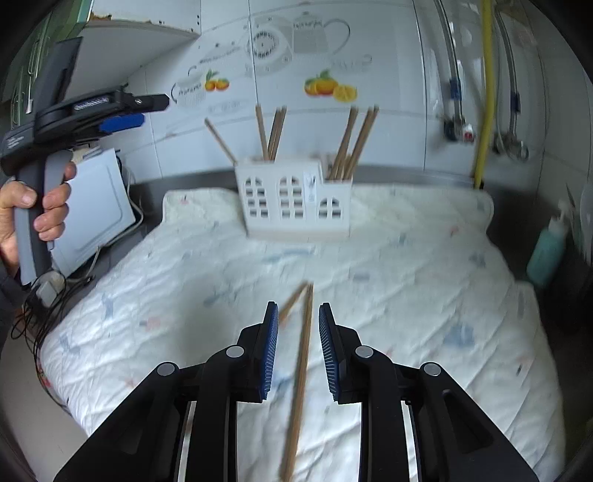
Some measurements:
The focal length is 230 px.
**Estimate the camera's range to the quilted cloth at 408,281.**
0.288 m.

**Which is nearer in depth, pixel 201,250 or pixel 446,363?**
Pixel 446,363.

**Tell me how far into the scene the loose chopsticks at 302,356 sits, measured from the camera.**
0.212 m.

**Estimate how far from the lens pixel 385,85 is.**
0.309 m.

**What distance is pixel 260,217 from the camera at?**
0.394 m.

**For pixel 176,392 and pixel 407,142, whose distance to the camera is larger?**
Pixel 407,142.

